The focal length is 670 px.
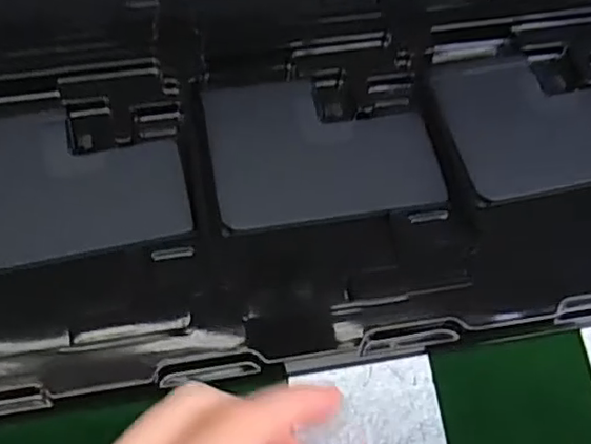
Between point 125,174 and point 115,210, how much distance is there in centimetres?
1.7

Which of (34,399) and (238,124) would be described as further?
(238,124)

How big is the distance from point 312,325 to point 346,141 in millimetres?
81

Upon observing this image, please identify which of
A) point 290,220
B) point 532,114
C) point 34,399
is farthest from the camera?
point 532,114

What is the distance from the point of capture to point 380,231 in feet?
0.858

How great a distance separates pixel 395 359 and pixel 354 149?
86 mm

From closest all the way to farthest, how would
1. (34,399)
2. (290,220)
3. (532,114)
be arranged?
(34,399) < (290,220) < (532,114)

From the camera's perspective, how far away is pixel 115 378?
227mm

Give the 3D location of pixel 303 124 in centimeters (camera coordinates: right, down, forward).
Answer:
(0.3, -4.1, 28.0)

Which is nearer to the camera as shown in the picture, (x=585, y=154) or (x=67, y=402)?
(x=67, y=402)

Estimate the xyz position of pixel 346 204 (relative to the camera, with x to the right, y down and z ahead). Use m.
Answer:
(0.020, -0.007, 0.266)

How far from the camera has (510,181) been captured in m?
0.272

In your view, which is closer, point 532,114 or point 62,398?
point 62,398

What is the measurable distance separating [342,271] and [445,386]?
0.180ft

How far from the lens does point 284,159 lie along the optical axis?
0.272m

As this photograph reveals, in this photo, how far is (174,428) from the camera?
17.9 cm

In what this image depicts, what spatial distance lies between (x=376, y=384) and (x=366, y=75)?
13.2 centimetres

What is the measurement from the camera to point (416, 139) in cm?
27.9

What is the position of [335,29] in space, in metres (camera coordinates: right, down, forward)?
(0.018, -0.087, 0.302)

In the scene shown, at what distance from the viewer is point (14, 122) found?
10.98 inches

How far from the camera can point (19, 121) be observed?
0.916ft

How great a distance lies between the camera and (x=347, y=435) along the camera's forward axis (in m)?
0.231

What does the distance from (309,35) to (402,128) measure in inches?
2.44
